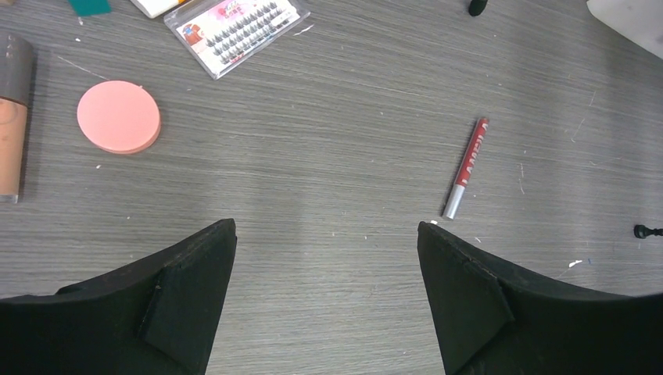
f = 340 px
- In the camera view, does sliding the pink round compact away from the grey cap at (17,54) mean moving it right or left?
= right
- Turn the photo upside down with a half-turn. Is the pink round compact then to the left or right of the grey cap at (17,54)?
= left
